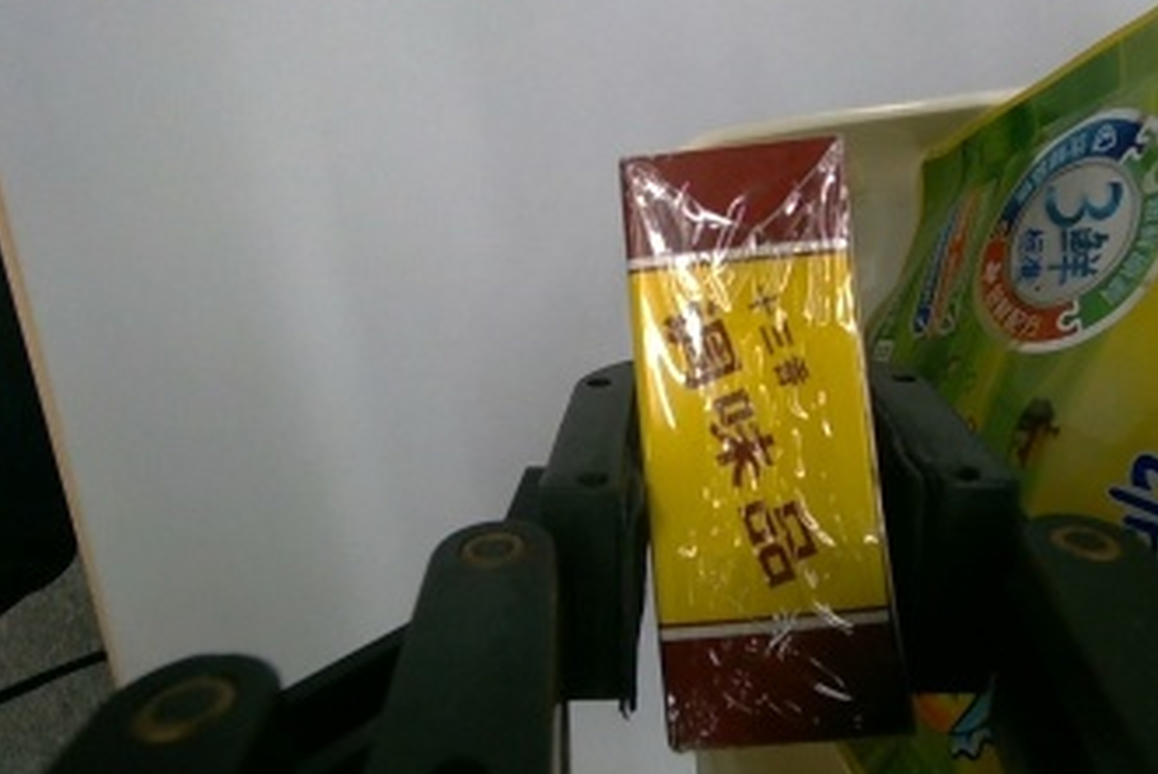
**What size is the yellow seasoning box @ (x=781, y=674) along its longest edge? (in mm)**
63 mm

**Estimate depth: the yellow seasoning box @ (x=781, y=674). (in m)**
0.078 m

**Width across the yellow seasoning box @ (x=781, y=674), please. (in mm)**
24 mm

